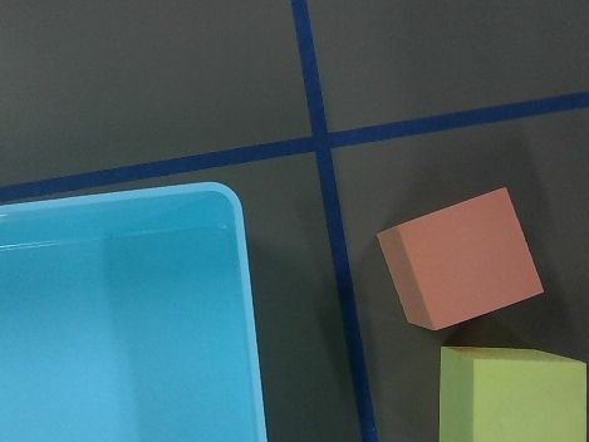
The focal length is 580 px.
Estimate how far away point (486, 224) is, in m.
0.319
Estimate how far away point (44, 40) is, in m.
0.384
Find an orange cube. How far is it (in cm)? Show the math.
Location: (460, 263)
Edge pixels: (396, 285), (523, 239)
Size in the image = √((523 - 396)² + (285 - 239)²) = 135 px
Actual size ≈ 7.5 cm
Distance = focal length × actual size / size in the image = 580 × 7.5 / 135 = 32.2 cm
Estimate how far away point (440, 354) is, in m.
0.373
